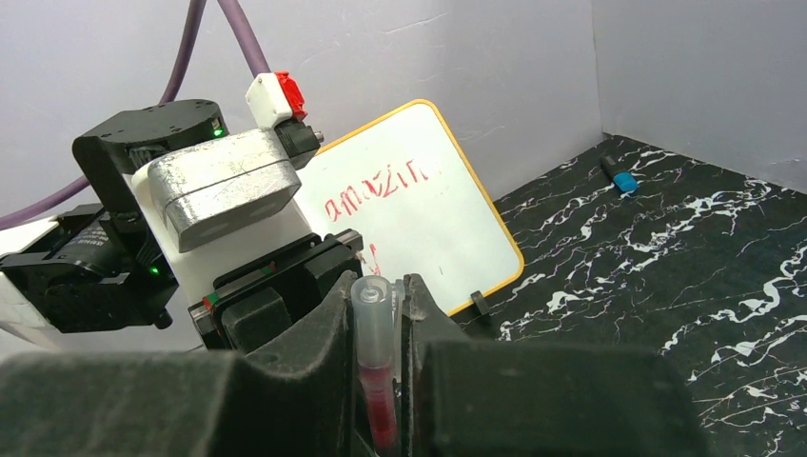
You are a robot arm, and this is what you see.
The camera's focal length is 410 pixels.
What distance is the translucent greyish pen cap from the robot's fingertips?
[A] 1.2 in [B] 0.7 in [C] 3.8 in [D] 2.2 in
A
